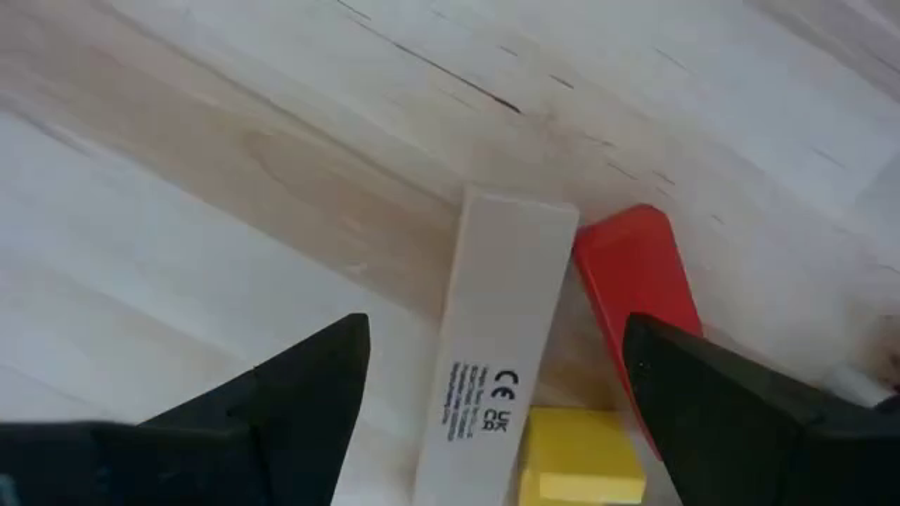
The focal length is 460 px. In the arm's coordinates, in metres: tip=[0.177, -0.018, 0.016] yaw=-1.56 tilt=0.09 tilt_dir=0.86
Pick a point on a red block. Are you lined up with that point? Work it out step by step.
Red block: at (637, 266)
Going straight down, the gripper lands at: (497, 308)
Offset right in the image ≈ 0.037 m
Offset up in the image ≈ 0.013 m
Image right, in the arm's axes = (cos(yaw), sin(yaw)) = (cos(-1.56), sin(-1.56)) = (0.011, -1.000)
Image up, in the arm's axes = (-sin(yaw), cos(yaw)) = (1.000, 0.011)
Move = offset right × image right + offset up × image up = 0.037 × (0.011, -1.000) + 0.013 × (1.000, 0.011) = (0.013, -0.037) m
Target = tip + move = (0.177, -0.018) + (0.013, -0.037) = (0.190, -0.055) m
Length of the move = √(0.013² + (-0.037)²) = 0.039 m
Lined up (within 0.02 m)? 0.039 ≥ 0.02, so no
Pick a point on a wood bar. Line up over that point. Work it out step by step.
Wood bar: at (495, 345)
Going straight down, the gripper lands at: (497, 308)
Offset right in the image ≈ 0.000 m
Offset up in the image ≈ -0.011 m
Image right, in the arm's axes = (cos(yaw), sin(yaw)) = (cos(-1.56), sin(-1.56)) = (0.011, -1.000)
Image up, in the arm's axes = (-sin(yaw), cos(yaw)) = (1.000, 0.011)
Move = offset right × image right + offset up × image up = 0.000 × (0.011, -1.000) + (-0.011) × (1.000, 0.011) = (-0.011, 0.000) m
Target = tip + move = (0.177, -0.018) + (-0.011, 0.000) = (0.166, -0.018) m
Length of the move = √((-0.011)² + 0.000²) = 0.011 m
Already lined up (within 0.02 m)? 0.011 < 0.02, so yes
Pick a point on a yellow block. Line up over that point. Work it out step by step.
Yellow block: at (582, 457)
Going straight down, the gripper lands at: (497, 308)
Offset right in the image ≈ 0.028 m
Offset up in the image ≈ -0.046 m
Image right, in the arm's axes = (cos(yaw), sin(yaw)) = (cos(-1.56), sin(-1.56)) = (0.011, -1.000)
Image up, in the arm's axes = (-sin(yaw), cos(yaw)) = (1.000, 0.011)
Move = offset right × image right + offset up × image up = 0.028 × (0.011, -1.000) + (-0.046) × (1.000, 0.011) = (-0.046, -0.029) m
Target = tip + move = (0.177, -0.018) + (-0.046, -0.029) = (0.131, -0.047) m
Length of the move = √((-0.046)² + (-0.029)²) = 0.054 m
Already lined up (within 0.02 m)? 0.054 ≥ 0.02, so no
